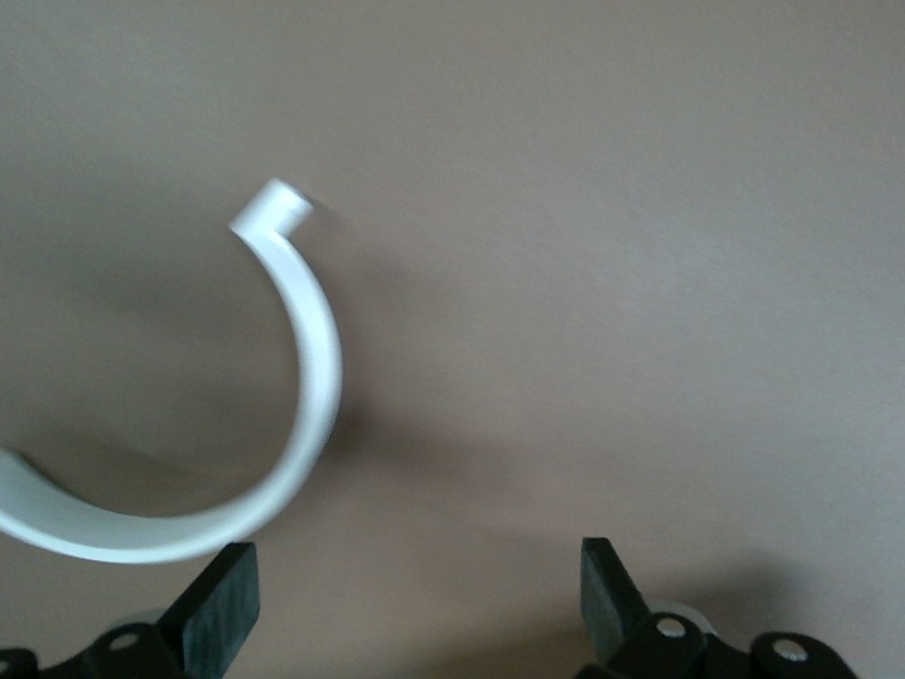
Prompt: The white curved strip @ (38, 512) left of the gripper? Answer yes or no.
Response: Yes

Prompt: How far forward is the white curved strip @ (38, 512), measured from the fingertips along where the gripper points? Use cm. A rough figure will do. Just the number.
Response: 6

